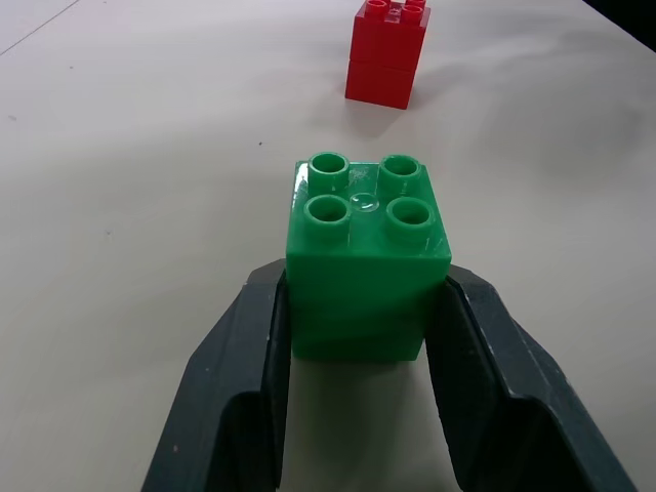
Please verify whether the lens is less than 200 mm from the surface at x=423, y=286. (Y/N) Y
What is the distance between the camera and the surface at x=309, y=222? Measure in mm. No need to be exact. 77 mm
In terms of distance to the camera, which is greater: the surface at x=392, y=461 or the surface at x=421, y=101? the surface at x=421, y=101
